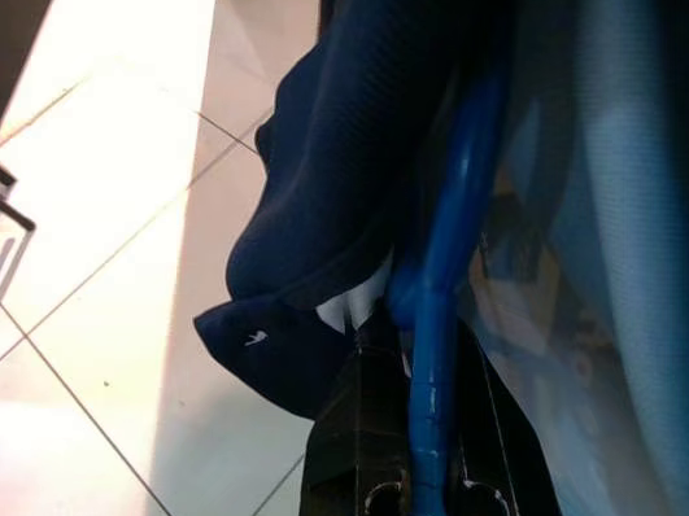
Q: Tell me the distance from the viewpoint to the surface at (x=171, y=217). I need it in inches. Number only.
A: 40
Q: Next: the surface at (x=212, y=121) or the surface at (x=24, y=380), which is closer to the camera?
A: surface at (x=24, y=380)
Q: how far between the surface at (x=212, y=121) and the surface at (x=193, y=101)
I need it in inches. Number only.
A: 3
